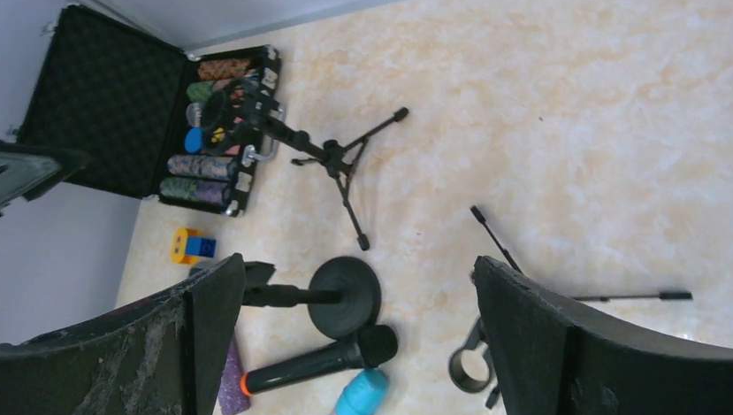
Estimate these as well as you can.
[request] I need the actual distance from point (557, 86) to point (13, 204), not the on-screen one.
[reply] about 88.6 cm
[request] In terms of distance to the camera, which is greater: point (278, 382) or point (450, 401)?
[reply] point (278, 382)
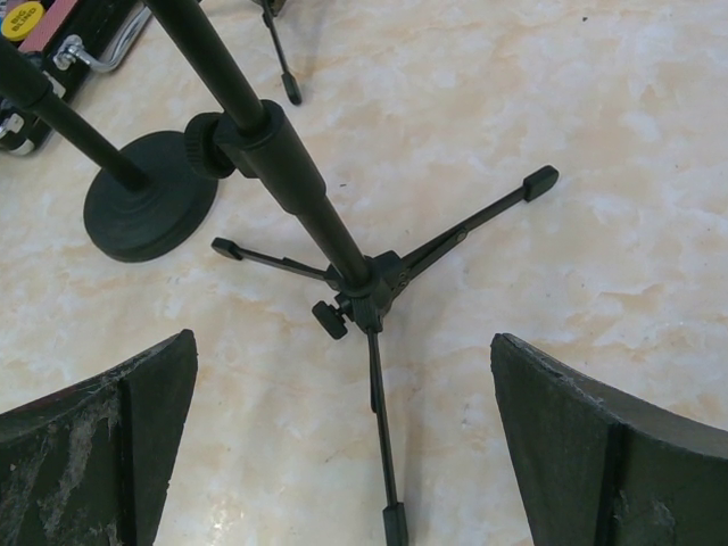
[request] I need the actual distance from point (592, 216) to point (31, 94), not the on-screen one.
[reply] about 31.8 cm
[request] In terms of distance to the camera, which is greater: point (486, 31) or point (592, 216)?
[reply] point (486, 31)
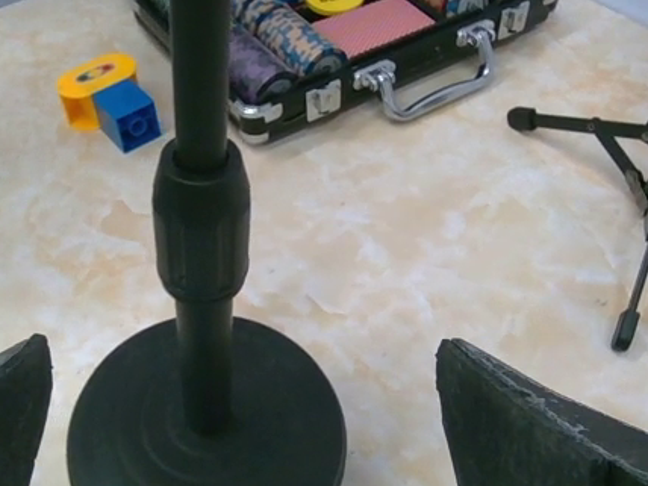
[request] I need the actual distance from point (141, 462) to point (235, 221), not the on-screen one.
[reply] about 13.0 cm
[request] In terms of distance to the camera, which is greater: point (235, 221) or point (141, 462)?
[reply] point (141, 462)
